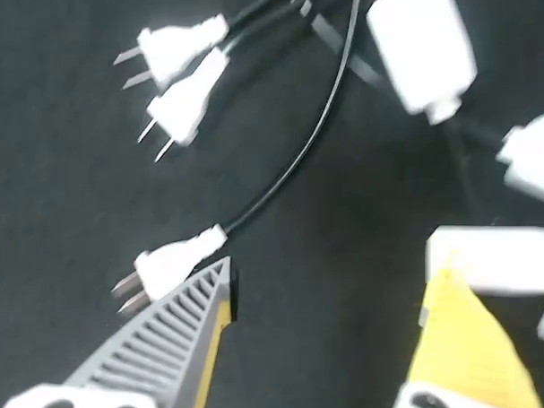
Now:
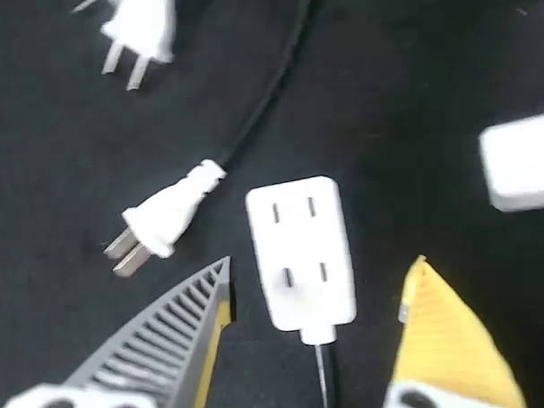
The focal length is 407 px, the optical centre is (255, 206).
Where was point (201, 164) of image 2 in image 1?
[212, 227]
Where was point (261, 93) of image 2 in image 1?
[265, 177]
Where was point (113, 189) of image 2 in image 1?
[131, 234]
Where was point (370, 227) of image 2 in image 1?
[336, 296]
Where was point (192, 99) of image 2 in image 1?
[209, 172]
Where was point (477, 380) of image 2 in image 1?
on the gripper
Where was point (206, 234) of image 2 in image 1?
hidden
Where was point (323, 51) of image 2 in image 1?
[318, 153]
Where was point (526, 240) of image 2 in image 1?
hidden
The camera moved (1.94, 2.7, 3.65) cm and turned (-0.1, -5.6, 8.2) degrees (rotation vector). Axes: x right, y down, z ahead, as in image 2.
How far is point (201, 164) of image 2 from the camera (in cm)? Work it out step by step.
In image 1: (212, 227)
Lens distortion: small
Without the rotation = (212, 227) rotated by (0.1, 5.6, -8.2) degrees = (255, 229)
Shift in y = 229 − 164 = 65 px
Pixels from centre = 229 − 206 = 23 px
Depth = (focal length × move down − pixels from centre × move ahead) / shift = (407 × 2.7 − 23 × 3.65) / 65 = (1098.9 − 83.95) / 65 = 1014.95 / 65 = 15.6 cm
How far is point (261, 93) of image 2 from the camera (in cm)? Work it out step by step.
In image 1: (265, 177)
Lens distortion: small
Without the rotation = (265, 177) rotated by (0.1, 5.6, -8.2) degrees = (301, 172)
Shift in y = 172 − 93 = 79 px
Pixels from centre = 172 − 206 = -34 px
Depth = (focal length × move down − pixels from centre × move ahead) / shift = (407 × 2.7 − (-34) × 3.65) / 79 = (1098.9 − (-124.1)) / 79 = 1223 / 79 = 15.5 cm
